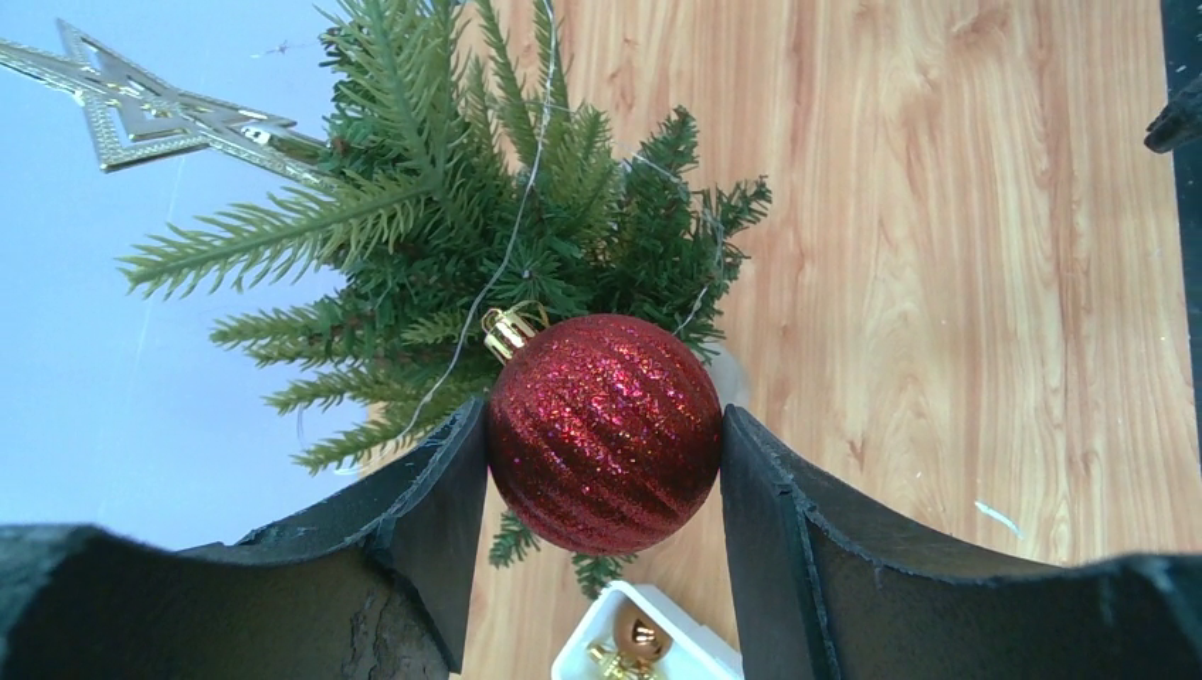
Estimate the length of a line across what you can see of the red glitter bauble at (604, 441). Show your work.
Real span ≈ 5.5 cm
Edge pixels: (604, 315), (604, 554)
Span in the image = 554 - 315 = 239 px
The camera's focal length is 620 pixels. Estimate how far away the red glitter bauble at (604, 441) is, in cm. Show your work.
Distance from the camera = focal length × real span / span in the image = 620 × 5.5 / 239 = 14.3 cm
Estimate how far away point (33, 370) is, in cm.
41.1
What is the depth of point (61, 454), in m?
0.425
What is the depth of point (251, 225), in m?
0.134
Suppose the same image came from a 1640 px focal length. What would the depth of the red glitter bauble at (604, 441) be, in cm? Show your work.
Distance from the camera = focal length × real span / span in the image = 1640 × 5.5 / 239 = 37.7 cm
